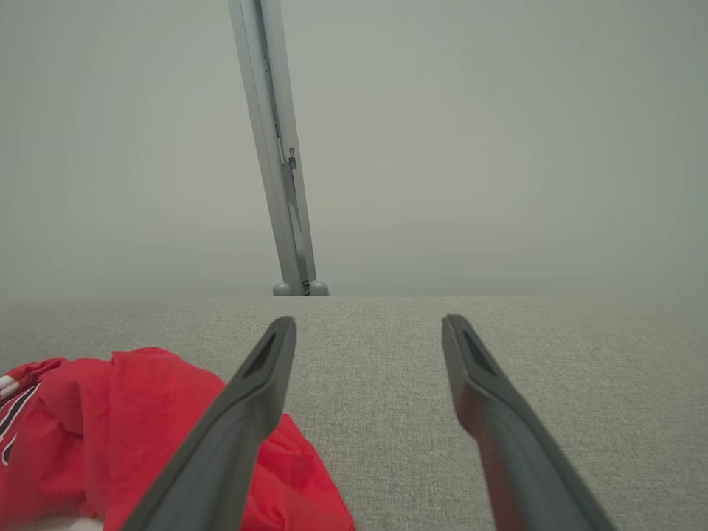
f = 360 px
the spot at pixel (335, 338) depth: 0.365 meters
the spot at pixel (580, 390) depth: 0.278 meters
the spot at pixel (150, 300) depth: 0.486 meters
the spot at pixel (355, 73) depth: 0.592 meters
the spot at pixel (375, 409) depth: 0.270 meters
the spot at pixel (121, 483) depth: 0.170 meters
